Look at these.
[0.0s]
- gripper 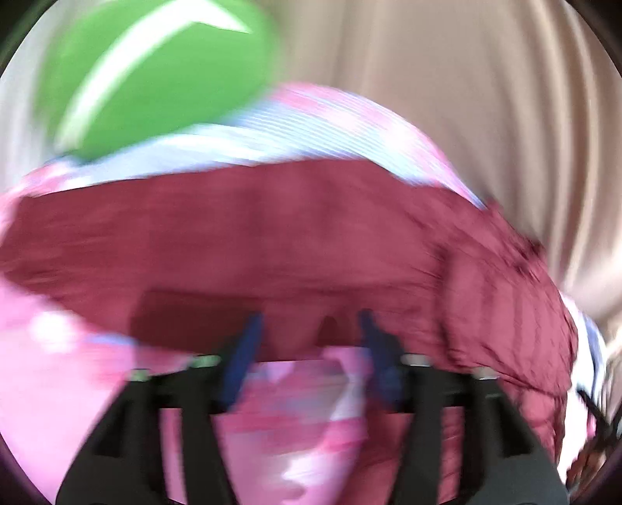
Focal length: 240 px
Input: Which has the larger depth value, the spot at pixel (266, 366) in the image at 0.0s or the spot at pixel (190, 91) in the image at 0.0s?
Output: the spot at pixel (190, 91) in the image at 0.0s
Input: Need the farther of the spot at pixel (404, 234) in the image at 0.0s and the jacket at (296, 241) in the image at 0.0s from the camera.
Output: the spot at pixel (404, 234) in the image at 0.0s
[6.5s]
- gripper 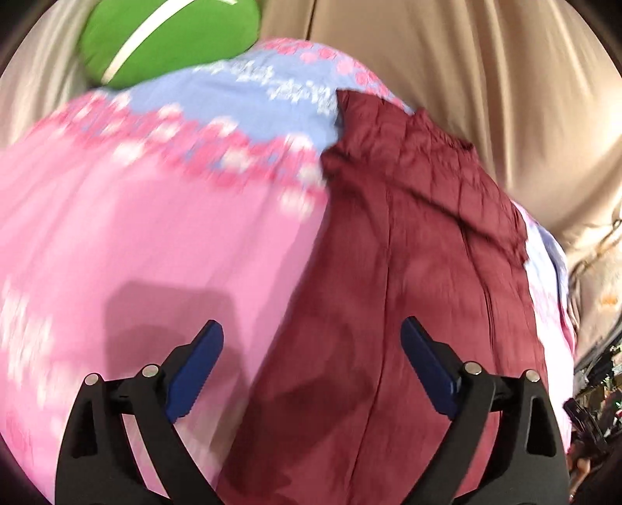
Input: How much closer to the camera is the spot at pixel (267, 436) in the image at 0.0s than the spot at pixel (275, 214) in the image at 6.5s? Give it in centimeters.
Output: 9.4 centimetres
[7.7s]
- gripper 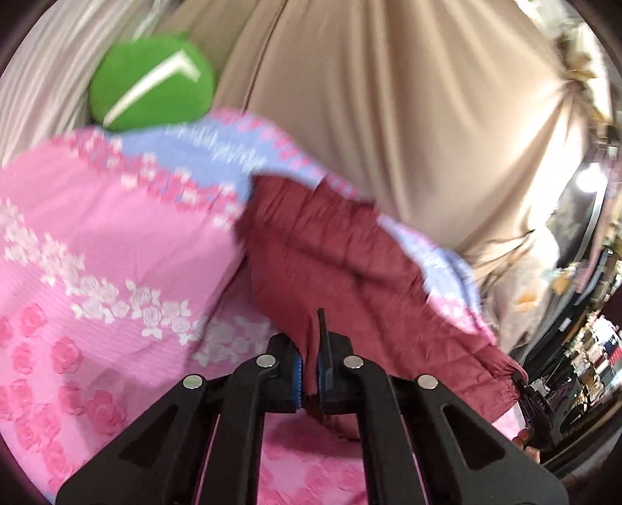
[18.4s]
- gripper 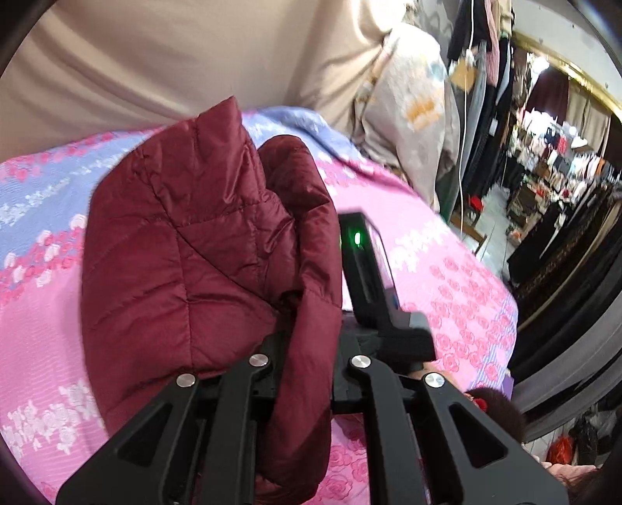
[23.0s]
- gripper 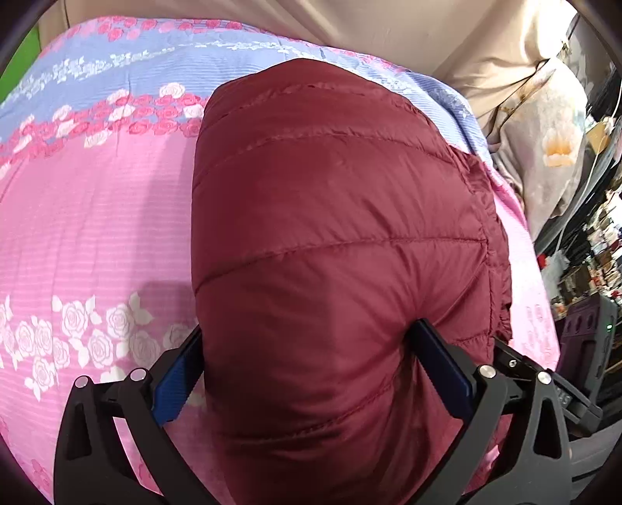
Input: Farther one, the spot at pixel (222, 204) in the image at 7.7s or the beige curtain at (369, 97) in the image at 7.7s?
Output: the beige curtain at (369, 97) in the image at 7.7s
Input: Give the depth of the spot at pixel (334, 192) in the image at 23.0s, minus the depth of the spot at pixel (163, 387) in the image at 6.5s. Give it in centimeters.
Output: 3.0 centimetres
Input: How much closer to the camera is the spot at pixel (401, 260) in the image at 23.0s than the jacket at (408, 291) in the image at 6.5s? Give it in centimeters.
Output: 9.3 centimetres
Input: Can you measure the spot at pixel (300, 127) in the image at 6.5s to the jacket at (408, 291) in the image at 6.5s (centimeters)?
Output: 24.5 centimetres
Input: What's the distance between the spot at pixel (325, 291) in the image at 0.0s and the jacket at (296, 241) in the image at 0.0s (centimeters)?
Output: 4.2 centimetres
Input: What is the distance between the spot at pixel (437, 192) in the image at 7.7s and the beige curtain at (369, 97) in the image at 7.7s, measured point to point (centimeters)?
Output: 37.1 centimetres
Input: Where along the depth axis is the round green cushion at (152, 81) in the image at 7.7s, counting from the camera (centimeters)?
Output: 35.9 centimetres
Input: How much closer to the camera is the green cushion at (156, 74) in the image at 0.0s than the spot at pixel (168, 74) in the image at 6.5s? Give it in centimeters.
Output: 9.3 centimetres
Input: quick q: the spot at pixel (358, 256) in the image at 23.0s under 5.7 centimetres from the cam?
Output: nope
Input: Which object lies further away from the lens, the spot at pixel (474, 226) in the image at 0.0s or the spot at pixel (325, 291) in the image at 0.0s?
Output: the spot at pixel (474, 226) in the image at 0.0s
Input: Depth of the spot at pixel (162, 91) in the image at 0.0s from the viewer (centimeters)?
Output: 18.0 centimetres
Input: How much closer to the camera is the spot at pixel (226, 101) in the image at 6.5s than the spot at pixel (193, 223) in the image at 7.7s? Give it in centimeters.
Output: 6.8 centimetres
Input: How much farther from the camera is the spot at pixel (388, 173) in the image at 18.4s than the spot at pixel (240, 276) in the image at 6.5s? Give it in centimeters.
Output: 39.1 centimetres
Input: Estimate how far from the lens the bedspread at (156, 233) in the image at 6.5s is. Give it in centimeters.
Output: 14.8 centimetres
